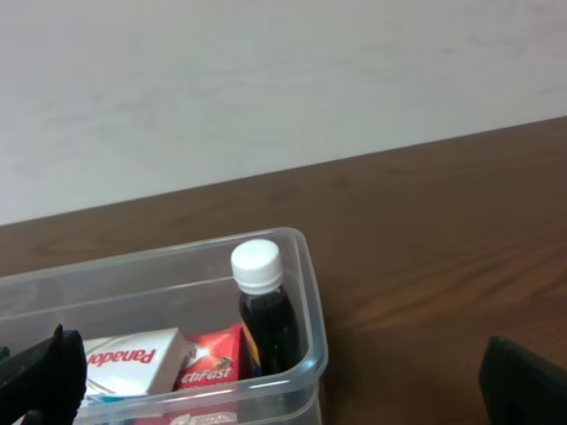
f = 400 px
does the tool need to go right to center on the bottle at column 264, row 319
no
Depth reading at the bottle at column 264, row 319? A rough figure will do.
0.23 metres
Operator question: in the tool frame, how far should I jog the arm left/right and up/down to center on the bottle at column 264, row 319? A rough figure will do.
left by 0.01 metres, then down by 0.08 metres
